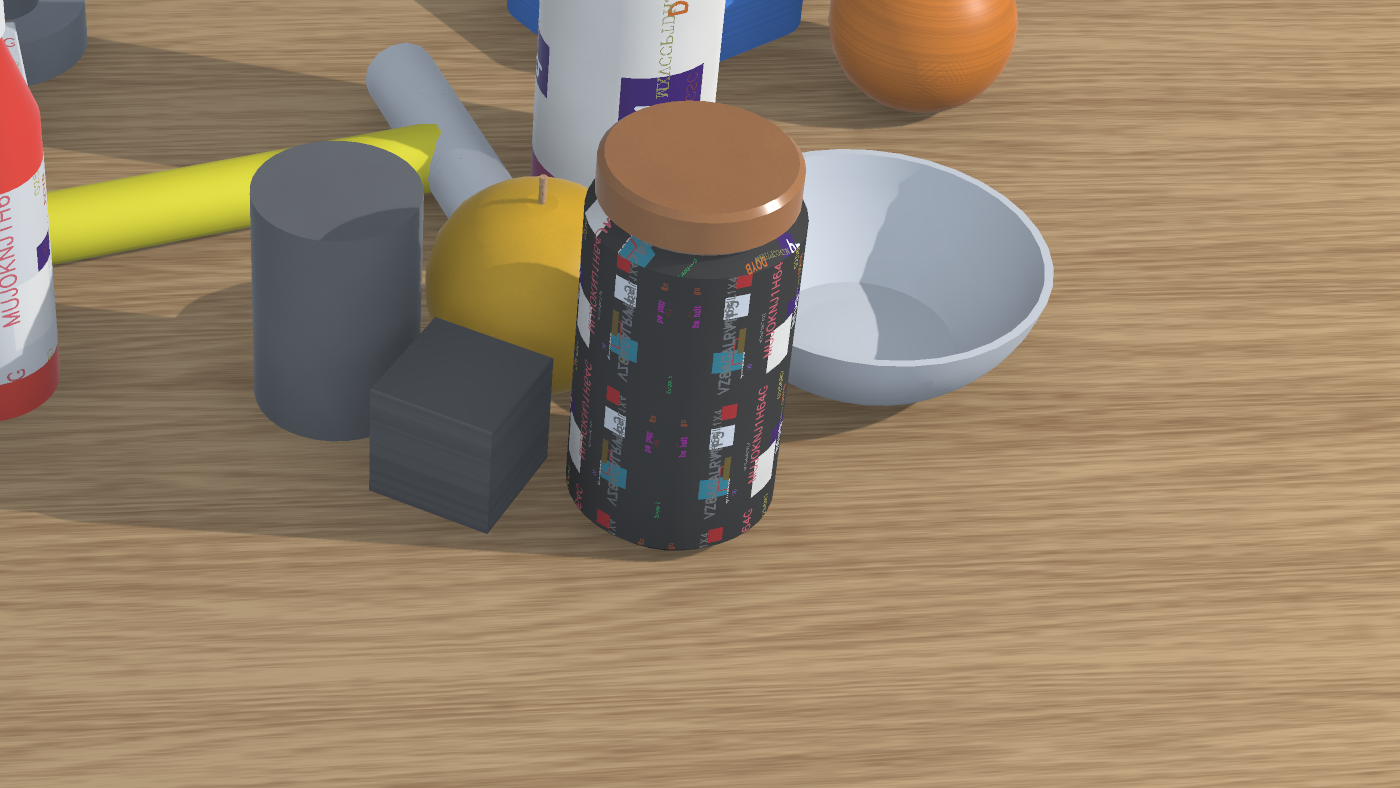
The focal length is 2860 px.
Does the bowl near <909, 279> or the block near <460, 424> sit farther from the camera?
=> The bowl
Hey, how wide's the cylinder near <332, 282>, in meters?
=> Around 0.053 metres
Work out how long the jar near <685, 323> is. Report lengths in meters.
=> Around 0.141 metres
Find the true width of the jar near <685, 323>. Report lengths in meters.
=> Around 0.065 metres
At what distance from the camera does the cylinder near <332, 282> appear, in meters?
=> Around 0.889 metres
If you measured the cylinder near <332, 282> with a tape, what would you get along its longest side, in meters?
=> Around 0.097 metres
